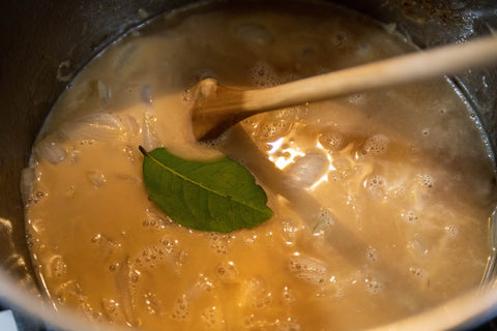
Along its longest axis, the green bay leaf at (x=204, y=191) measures 6.9 centimetres.
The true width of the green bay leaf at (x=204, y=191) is 3.7 centimetres.
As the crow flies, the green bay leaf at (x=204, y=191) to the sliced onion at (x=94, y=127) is 7.8 centimetres.
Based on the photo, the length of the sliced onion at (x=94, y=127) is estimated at 3.4 centimetres.
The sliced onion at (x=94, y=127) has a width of 1.4 centimetres.
